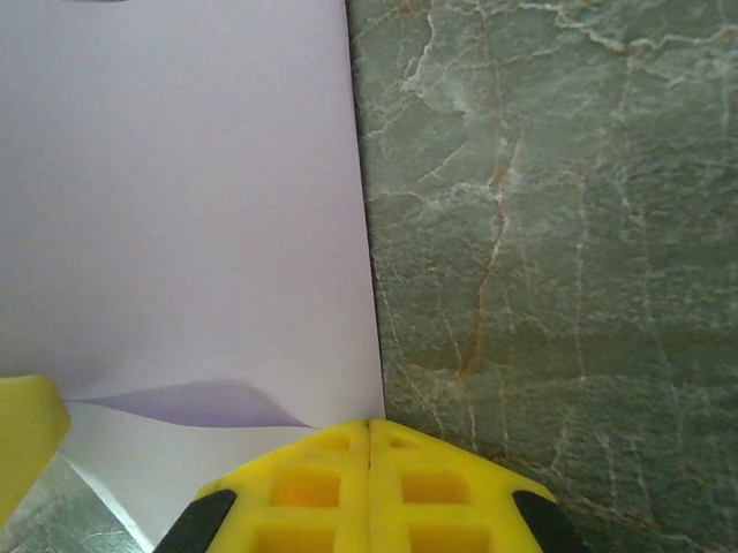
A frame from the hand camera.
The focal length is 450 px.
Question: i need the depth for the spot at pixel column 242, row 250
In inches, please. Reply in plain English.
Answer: Somewhere near 3.9 inches.

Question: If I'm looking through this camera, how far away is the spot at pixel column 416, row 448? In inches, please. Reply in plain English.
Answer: 3.0 inches or so.

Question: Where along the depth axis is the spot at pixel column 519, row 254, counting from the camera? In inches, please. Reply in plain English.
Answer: Somewhere near 2.9 inches.

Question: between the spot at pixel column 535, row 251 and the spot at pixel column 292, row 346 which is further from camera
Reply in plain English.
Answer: That's the spot at pixel column 292, row 346.

